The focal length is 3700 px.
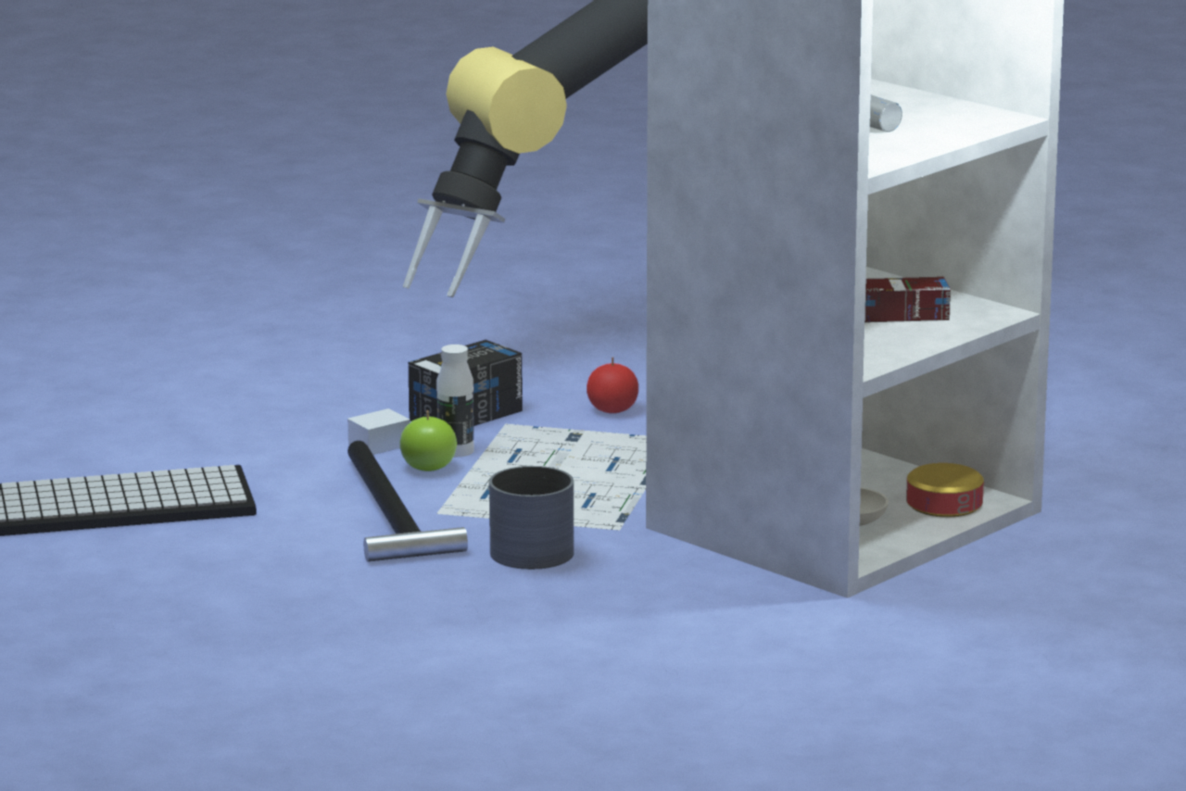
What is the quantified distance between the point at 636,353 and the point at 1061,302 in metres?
0.592

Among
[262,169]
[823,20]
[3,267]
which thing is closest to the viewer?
[823,20]

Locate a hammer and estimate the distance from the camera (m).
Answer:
(399, 518), 4.052 m

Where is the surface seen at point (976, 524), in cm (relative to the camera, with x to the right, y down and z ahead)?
(41.9, 14.1, 405.1)

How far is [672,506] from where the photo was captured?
4.050m

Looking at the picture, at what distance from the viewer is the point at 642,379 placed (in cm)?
454.8

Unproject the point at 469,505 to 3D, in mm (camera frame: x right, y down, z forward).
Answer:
(-139, 123, 4153)

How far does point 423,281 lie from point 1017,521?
1107 mm

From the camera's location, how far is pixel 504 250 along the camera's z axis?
5040mm

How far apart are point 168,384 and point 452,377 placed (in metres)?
0.446

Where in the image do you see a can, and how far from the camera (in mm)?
(944, 490), 4058 mm

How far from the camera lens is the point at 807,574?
393.3 centimetres

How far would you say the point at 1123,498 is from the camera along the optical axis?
4.170m

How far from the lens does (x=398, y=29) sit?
6188 millimetres

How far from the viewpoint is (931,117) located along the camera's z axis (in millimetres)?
3975

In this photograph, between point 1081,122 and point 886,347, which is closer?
point 886,347

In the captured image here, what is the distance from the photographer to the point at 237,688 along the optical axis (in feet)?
12.096

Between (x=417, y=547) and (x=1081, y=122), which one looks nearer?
(x=417, y=547)

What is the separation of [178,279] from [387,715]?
142.2cm
